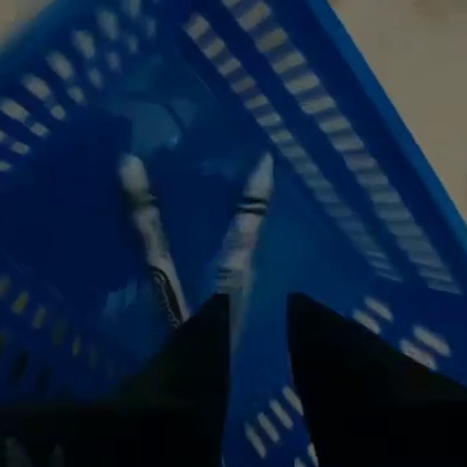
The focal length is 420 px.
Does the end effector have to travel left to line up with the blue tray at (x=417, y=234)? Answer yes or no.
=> no
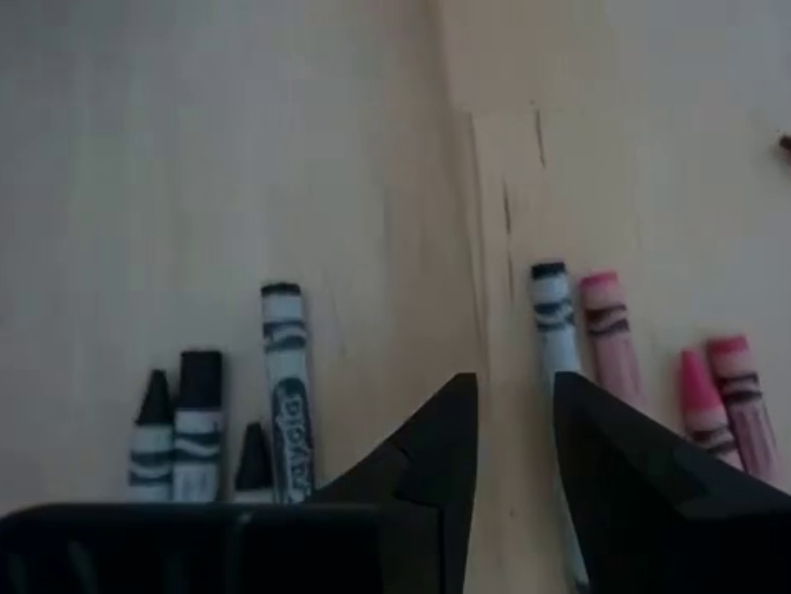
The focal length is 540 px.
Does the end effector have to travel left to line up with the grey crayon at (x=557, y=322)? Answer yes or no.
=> no
